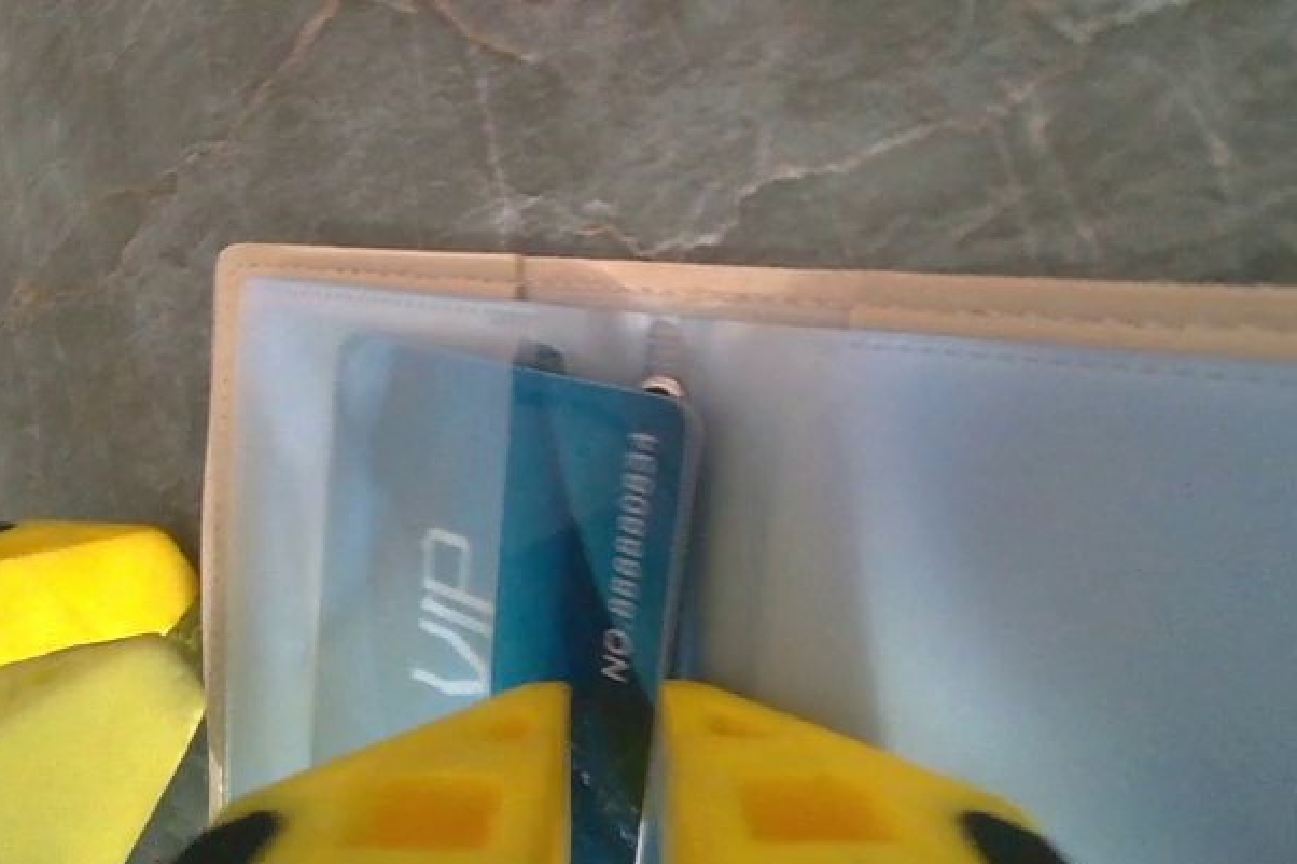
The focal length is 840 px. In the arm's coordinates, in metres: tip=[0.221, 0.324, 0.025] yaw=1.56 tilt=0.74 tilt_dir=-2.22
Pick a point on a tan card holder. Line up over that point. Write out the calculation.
Tan card holder: at (953, 300)
Going straight down, the gripper lands at: (619, 723)
Gap right in the picture ≈ 0.033 m
Gap up in the picture ≈ 0.045 m
Picture right, in the arm's axes = (cos(yaw), sin(yaw)) = (cos(1.56), sin(1.56)) = (0.011, 1.000)
Picture up, in the arm's axes = (-sin(yaw), cos(yaw)) = (-1.000, 0.011)
Move = gap right × picture right + gap up × picture up = 0.033 × (0.011, 1.000) + 0.045 × (-1.000, 0.011) = (-0.045, 0.033) m
Target = tip + move = (0.221, 0.324) + (-0.045, 0.033) = (0.176, 0.357) m
Distance to move = √((-0.045)² + 0.033²) = 0.056 m
Lined up to begin with (within 0.02 m)? 0.056 ≥ 0.02, so no
